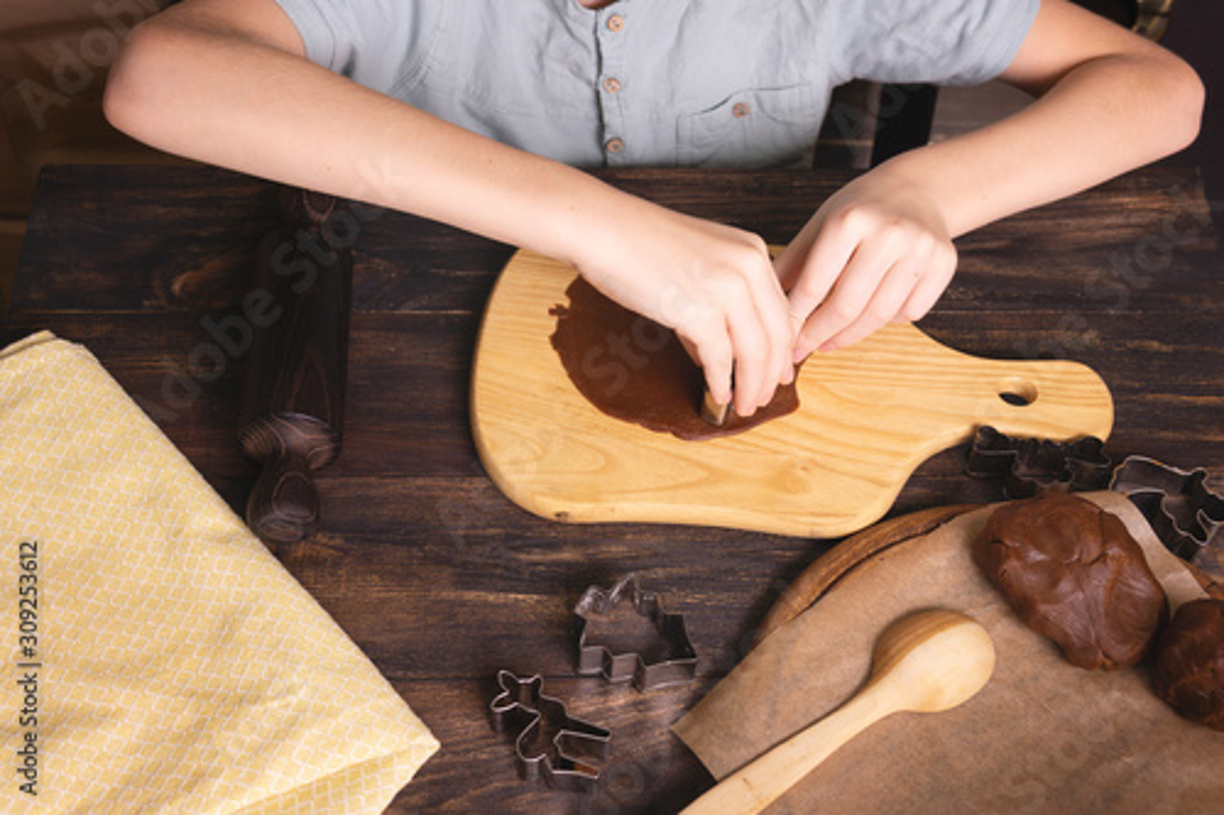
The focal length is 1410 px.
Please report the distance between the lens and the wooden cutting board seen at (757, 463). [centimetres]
76.6 cm
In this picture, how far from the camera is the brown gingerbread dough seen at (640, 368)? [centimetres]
80.1 cm
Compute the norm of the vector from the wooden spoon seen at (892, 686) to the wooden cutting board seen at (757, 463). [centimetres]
14.7 cm
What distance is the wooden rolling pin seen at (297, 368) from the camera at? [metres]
0.745 m
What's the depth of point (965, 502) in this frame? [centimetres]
77.2 cm
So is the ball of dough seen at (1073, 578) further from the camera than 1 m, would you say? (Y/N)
N
